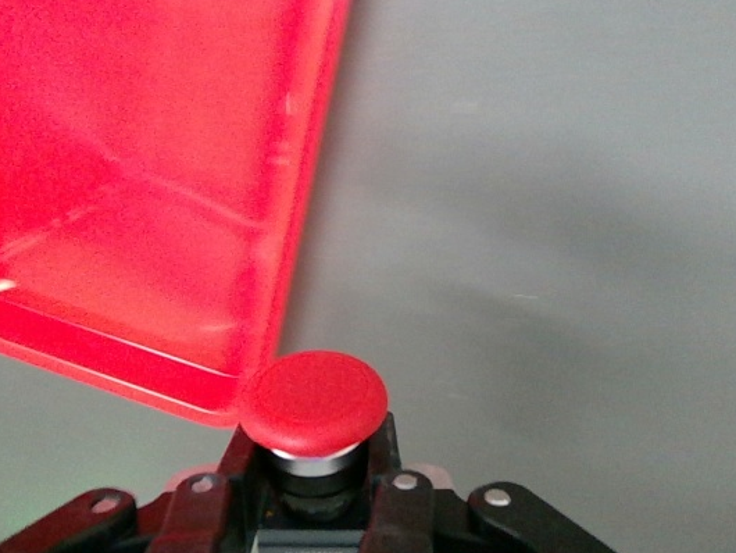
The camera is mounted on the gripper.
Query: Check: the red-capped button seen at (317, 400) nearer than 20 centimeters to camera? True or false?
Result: True.
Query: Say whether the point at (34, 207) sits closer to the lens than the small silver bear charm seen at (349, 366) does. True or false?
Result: Not found.
